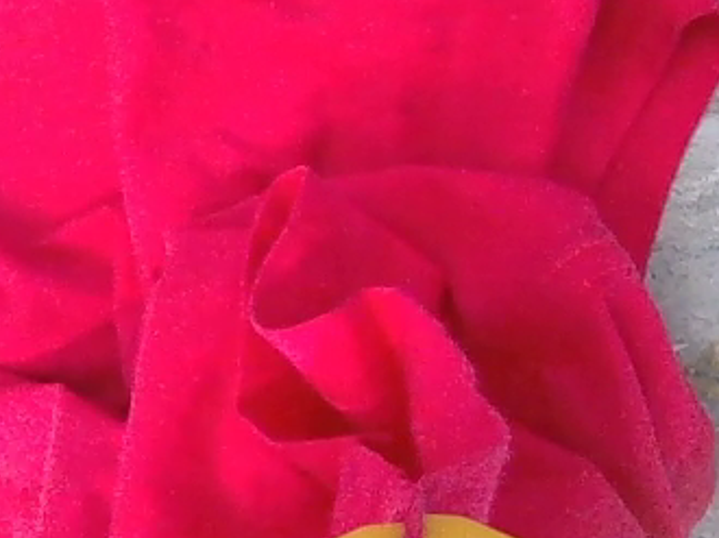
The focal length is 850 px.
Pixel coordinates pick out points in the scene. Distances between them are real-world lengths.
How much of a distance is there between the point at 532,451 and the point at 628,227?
98 mm

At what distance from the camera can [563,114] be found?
0.756ft

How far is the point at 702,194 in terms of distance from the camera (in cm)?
23.6

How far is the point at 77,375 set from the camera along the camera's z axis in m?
0.286

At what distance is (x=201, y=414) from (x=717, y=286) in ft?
0.474

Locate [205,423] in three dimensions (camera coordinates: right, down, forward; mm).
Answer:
(-36, 36, 202)

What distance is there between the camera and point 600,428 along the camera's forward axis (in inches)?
7.01

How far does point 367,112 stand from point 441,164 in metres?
0.028

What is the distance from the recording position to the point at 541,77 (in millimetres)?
229

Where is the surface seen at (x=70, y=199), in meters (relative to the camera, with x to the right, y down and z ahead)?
(-0.098, -0.024, 0.295)

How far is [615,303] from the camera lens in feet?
0.640

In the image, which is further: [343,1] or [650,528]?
[343,1]

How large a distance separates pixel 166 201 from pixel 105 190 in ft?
0.144

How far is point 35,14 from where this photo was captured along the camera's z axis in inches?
11.72

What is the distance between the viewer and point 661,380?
0.195 metres

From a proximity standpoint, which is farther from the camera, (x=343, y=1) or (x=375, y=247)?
(x=343, y=1)

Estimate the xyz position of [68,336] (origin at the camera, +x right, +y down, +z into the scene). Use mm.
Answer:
(-95, 22, 285)

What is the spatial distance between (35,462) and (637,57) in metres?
0.222

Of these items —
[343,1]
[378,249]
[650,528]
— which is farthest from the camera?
[343,1]

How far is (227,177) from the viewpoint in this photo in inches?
10.04

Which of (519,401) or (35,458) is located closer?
(519,401)

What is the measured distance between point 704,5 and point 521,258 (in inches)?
3.49

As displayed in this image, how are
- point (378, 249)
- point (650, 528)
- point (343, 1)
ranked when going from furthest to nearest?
point (343, 1) → point (378, 249) → point (650, 528)
